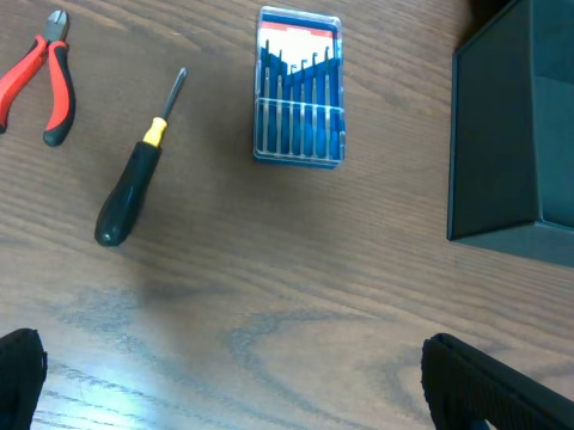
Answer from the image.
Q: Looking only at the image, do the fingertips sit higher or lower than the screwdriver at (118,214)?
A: lower
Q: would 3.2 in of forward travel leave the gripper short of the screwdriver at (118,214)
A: yes
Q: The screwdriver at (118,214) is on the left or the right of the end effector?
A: left
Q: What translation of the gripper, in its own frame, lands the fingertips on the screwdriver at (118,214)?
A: 3.0 in left, 1.6 in down and 6.4 in forward
